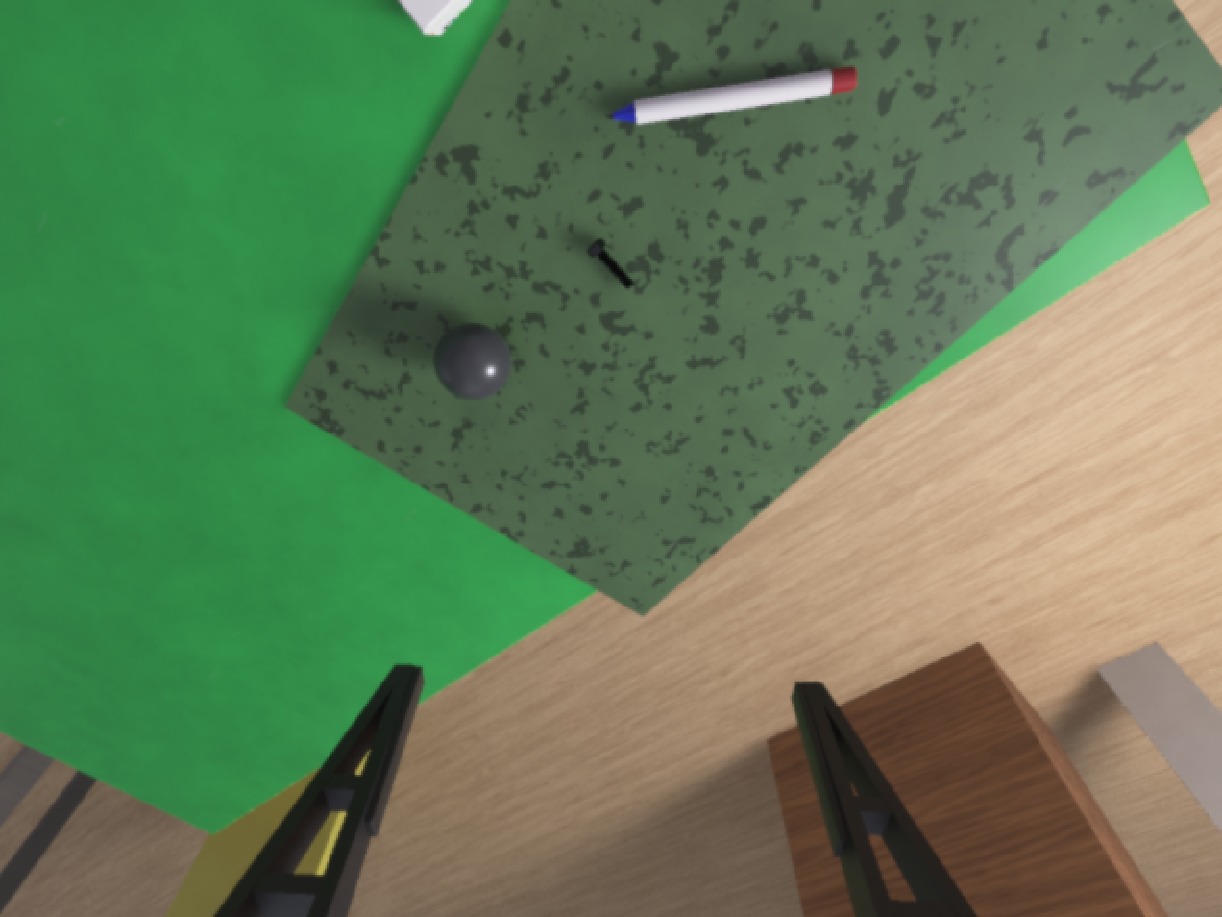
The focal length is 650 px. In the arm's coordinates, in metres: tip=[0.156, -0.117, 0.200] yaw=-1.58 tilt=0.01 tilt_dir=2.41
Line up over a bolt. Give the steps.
Bolt: pixel (610, 262)
Where the gripper would land: (617, 261)
Offset right in the image ≈ -0.004 m
Offset up in the image ≈ 0.002 m
Image right, in the arm's axes = (cos(yaw), sin(yaw)) = (cos(-1.58), sin(-1.58)) = (-0.009, -1.000)
Image up, in the arm's axes = (-sin(yaw), cos(yaw)) = (1.000, -0.009)
Move = offset right × image right + offset up × image up = -0.004 × (-0.009, -1.000) + 0.002 × (1.000, -0.009) = (0.002, 0.004) m
New position = tip + move = (0.156, -0.117) + (0.002, 0.004) = (0.158, -0.113) m
Distance to move = √(0.002² + 0.004²) = 0.004 m
Lined up before the move (within 0.02 m)? 0.004 < 0.02, so yes
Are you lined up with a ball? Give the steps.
Ball: pixel (471, 360)
Where the gripper would land: (617, 261)
Offset right in the image ≈ -0.075 m
Offset up in the image ≈ -0.043 m
Image right, in the arm's axes = (cos(yaw), sin(yaw)) = (cos(-1.58), sin(-1.58)) = (-0.009, -1.000)
Image up, in the arm's axes = (-sin(yaw), cos(yaw)) = (1.000, -0.009)
Move = offset right × image right + offset up × image up = -0.075 × (-0.009, -1.000) + (-0.043) × (1.000, -0.009) = (-0.042, 0.075) m
New position = tip + move = (0.156, -0.117) + (-0.042, 0.075) = (0.114, -0.042) m
Distance to move = √((-0.042)² + 0.075²) = 0.086 m
Lined up (within 0.02 m)? 0.086 ≥ 0.02, so no
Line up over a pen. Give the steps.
Pen: pixel (738, 97)
Where the gripper would land: (617, 261)
Offset right in the image ≈ 0.052 m
Offset up in the image ≈ 0.080 m
Image right, in the arm's axes = (cos(yaw), sin(yaw)) = (cos(-1.58), sin(-1.58)) = (-0.009, -1.000)
Image up, in the arm's axes = (-sin(yaw), cos(yaw)) = (1.000, -0.009)
Move = offset right × image right + offset up × image up = 0.052 × (-0.009, -1.000) + 0.080 × (1.000, -0.009) = (0.080, -0.053) m
New position = tip + move = (0.156, -0.117) + (0.080, -0.053) = (0.236, -0.170) m
Distance to move = √(0.080² + (-0.053)²) = 0.096 m
Lined up before the move (within 0.02 m)? 0.096 ≥ 0.02, so no
